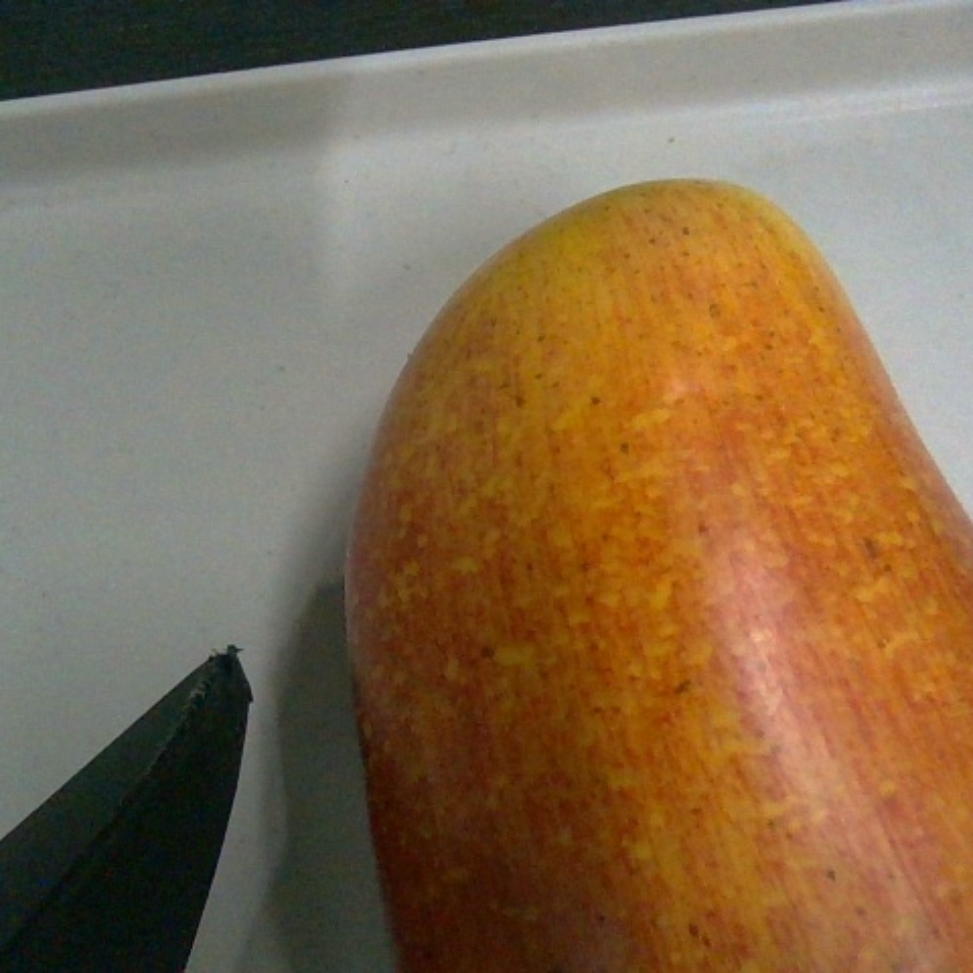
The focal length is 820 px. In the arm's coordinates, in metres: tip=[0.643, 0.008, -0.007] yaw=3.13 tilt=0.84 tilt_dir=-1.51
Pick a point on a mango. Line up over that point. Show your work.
Mango: at (688, 611)
Spot straight below the gripper: (575, 687)
Offset right in the picture ≈ 0.009 m
Offset up in the picture ≈ 0.001 m
Picture right, in the arm's axes = (cos(yaw), sin(yaw)) = (cos(3.13), sin(3.13)) = (-1.000, 0.012)
Picture up, in the arm's axes = (-sin(yaw), cos(yaw)) = (-0.012, -1.000)
Move = offset right · picture right + offset up · picture up = 0.009 · (-1.000, 0.012) + 0.001 · (-0.012, -1.000) = (-0.009, -0.001) m
Target = tip + move = (0.643, 0.008) + (-0.009, -0.001) = (0.634, 0.007) m
Length of the move = √((-0.009)² + (-0.001)²) = 0.009 m
Lined up before the move (within 0.02 m)? 0.009 < 0.02, so yes
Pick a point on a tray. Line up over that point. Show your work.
Tray: at (82, 406)
Spot straight below the gripper: (575, 687)
Offset right in the picture ≈ -0.072 m
Offset up in the picture ≈ 0.043 m
Picture right, in the arm's axes = (cos(yaw), sin(yaw)) = (cos(3.13), sin(3.13)) = (-1.000, 0.012)
Picture up, in the arm's axes = (-sin(yaw), cos(yaw)) = (-0.012, -1.000)
Move = offset right · picture right + offset up · picture up = -0.072 · (-1.000, 0.012) + 0.043 · (-0.012, -1.000) = (0.071, -0.044) m
Target = tip + move = (0.643, 0.008) + (0.071, -0.044) = (0.714, -0.036) m
Length of the move = √(0.071² + (-0.044)²) = 0.084 m
Lined up before the move (within 0.02 m)? 0.084 ≥ 0.02, so no
